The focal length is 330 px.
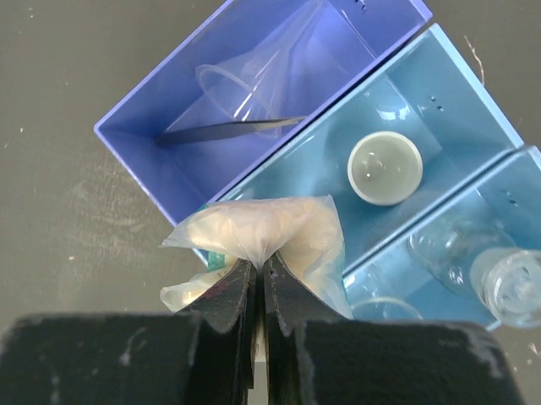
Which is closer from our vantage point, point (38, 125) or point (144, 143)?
point (144, 143)

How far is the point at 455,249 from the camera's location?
19.6cm

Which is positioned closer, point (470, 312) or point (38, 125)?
point (470, 312)

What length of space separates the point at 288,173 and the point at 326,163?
0.03 metres

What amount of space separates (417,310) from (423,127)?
0.426 ft

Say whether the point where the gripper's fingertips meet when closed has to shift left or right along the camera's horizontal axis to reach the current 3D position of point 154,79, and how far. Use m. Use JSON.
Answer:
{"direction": "left", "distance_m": 0.059}

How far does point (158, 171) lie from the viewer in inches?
8.11

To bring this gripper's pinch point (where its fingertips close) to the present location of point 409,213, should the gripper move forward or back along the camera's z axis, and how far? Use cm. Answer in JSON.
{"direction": "forward", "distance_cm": 3.5}

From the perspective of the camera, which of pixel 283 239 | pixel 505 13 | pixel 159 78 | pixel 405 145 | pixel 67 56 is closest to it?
pixel 283 239

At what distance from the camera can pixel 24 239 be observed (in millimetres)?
266

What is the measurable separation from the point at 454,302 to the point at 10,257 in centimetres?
33.4

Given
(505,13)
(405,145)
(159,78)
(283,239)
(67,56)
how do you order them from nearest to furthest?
(283,239) → (159,78) → (405,145) → (505,13) → (67,56)

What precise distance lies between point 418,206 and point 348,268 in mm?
52

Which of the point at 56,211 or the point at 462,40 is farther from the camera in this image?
the point at 56,211

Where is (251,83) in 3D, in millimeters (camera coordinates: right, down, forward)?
(-13, -87, 234)

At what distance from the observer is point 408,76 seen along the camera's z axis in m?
0.20

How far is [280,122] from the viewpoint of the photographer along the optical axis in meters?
0.19

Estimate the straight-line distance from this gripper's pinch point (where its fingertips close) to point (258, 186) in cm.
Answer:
10.4

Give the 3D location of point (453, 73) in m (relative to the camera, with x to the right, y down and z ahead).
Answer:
(0.092, -0.066, 0.165)

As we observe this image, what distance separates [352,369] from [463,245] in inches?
7.55

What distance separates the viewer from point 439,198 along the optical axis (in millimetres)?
172

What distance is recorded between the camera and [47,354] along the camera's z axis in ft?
0.10

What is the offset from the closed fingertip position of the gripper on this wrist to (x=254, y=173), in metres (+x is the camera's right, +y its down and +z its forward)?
(-0.005, -0.037, 0.027)

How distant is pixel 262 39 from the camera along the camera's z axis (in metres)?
0.23

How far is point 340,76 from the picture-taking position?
0.758ft

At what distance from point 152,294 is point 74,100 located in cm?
16.2

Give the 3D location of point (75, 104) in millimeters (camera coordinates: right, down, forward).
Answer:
(-148, -77, 249)
